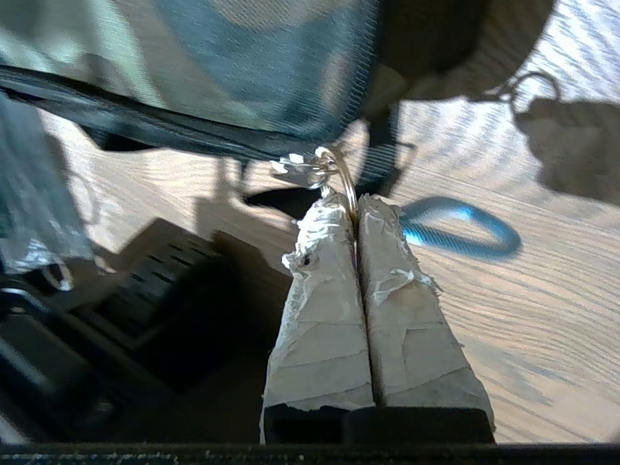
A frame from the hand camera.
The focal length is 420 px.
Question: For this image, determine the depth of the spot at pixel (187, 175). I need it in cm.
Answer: ~46.7 centimeters.

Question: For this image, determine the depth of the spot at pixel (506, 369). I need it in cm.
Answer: ~34.7 centimeters.

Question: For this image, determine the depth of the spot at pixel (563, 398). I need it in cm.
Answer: ~32.9 centimeters.

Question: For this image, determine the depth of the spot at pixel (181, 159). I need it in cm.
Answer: ~45.9 centimeters.

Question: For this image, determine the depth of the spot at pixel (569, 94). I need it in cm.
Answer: ~23.1 centimeters.

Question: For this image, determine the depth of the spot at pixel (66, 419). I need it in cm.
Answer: ~30.0 centimeters.

